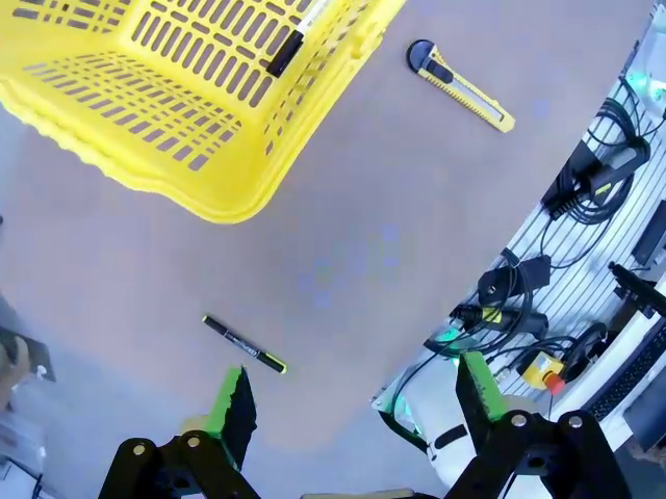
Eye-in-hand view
Now find how far the black-capped white marker at <297, 41> is from the point at <171, 23>. Use millimeters. Number only. 133
Now find how far the point at <603, 66> is from the point at <625, 419>. Use millimeters. Number only. 990
Now find how far the point at <594, 438> is from the point at <94, 420>. Use millimeters. Number only. 1966
